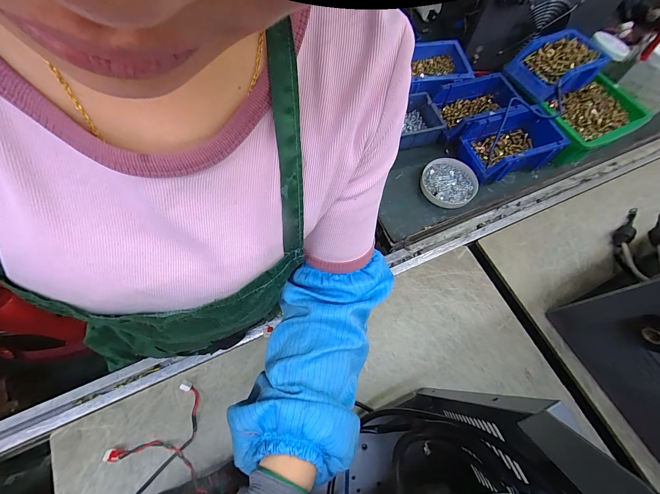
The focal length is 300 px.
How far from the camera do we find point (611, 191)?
24.22 inches

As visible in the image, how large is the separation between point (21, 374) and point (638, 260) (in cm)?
160.3

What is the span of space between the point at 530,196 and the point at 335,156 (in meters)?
0.56

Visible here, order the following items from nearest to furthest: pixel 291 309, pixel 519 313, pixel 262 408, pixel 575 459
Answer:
pixel 575 459, pixel 262 408, pixel 291 309, pixel 519 313

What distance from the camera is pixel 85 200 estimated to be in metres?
0.18

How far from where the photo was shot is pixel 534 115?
57.1 centimetres

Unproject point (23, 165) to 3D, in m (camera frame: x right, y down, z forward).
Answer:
(-0.160, -0.043, 0.156)

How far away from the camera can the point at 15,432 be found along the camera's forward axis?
1.358 ft

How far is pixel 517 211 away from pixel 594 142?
177mm

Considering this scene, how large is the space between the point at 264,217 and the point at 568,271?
0.58 meters

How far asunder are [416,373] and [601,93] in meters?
0.66

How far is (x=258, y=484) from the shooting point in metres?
0.22

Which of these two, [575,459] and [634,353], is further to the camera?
[634,353]

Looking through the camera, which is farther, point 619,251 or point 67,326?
point 67,326

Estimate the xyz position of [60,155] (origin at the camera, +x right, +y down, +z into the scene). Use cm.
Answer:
(-14.4, -4.9, 16.1)

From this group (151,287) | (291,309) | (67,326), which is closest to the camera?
(151,287)

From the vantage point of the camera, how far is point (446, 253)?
545mm

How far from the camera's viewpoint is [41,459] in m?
0.98

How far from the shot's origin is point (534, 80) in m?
0.57

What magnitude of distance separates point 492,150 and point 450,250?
0.22 meters

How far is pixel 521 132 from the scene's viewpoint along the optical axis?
59.6 centimetres

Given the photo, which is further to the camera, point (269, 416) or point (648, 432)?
point (648, 432)

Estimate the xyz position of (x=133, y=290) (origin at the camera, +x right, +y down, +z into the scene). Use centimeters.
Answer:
(-13.8, 3.1, 21.1)
